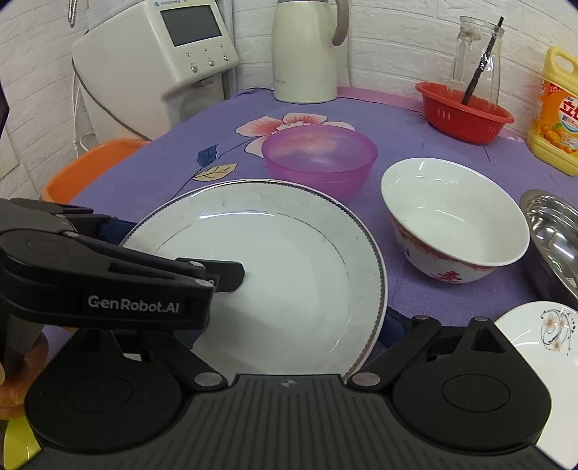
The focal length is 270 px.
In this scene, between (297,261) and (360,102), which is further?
(360,102)

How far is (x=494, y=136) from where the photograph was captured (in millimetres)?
326

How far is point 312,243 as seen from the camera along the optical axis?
0.164 meters

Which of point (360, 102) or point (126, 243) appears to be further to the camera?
point (360, 102)

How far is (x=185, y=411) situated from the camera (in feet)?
0.142

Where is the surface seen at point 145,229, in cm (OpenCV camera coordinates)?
(-10.1, -0.4, 16.9)

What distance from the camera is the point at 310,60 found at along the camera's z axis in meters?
0.411

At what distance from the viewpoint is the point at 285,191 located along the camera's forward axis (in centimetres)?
17.8

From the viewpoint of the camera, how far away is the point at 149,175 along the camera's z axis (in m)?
0.293

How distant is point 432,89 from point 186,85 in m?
0.477

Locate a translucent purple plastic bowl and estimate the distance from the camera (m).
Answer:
(320, 155), 0.272 m

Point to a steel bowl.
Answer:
(552,235)

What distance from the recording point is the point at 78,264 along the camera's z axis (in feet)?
0.199

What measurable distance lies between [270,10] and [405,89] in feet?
1.182

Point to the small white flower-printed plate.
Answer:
[538,332]

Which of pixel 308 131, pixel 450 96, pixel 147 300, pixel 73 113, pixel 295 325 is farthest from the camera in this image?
pixel 73 113

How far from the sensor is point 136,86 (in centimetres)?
46.5

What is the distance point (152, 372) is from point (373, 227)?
192mm

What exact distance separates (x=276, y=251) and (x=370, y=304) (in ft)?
0.228

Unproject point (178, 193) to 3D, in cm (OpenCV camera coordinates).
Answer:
(-11.5, -4.3, 26.0)
